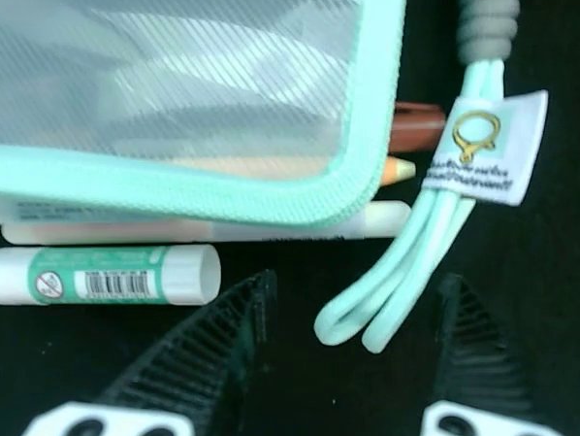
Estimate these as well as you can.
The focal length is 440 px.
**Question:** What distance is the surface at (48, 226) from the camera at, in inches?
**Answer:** Somewhere near 5.8 in.

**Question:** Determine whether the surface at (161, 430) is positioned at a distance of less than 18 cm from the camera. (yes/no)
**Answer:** Yes.

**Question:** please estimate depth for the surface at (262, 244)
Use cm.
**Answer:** About 15.8 cm from the camera.

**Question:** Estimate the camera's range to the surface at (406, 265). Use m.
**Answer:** The depth is 0.125 m.

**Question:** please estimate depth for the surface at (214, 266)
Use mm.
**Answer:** About 148 mm.

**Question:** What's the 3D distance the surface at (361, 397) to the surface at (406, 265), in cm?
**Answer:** About 5.9 cm, straight-line.

